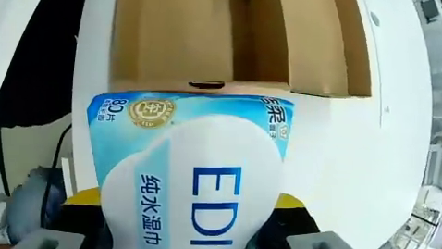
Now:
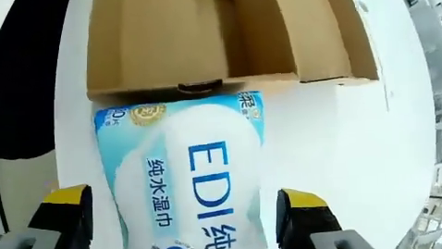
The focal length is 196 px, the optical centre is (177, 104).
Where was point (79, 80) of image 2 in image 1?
[99, 61]
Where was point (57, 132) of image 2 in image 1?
[76, 107]
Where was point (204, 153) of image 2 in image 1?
moved
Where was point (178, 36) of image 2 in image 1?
[193, 29]
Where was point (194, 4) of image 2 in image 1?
out of view
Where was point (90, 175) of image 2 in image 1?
hidden
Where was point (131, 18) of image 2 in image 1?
[150, 8]
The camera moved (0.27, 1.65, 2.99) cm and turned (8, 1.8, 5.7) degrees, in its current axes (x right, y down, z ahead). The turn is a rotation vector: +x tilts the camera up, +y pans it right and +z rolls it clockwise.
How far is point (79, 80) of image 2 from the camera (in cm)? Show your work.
Same point in image 1: (99, 61)
Lens distortion: too large to triangulate
Estimated depth ≈ 21.8 cm
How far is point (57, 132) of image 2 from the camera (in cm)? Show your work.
Same point in image 1: (76, 107)
Lens distortion: too large to triangulate
Estimated depth ≈ 20.7 cm
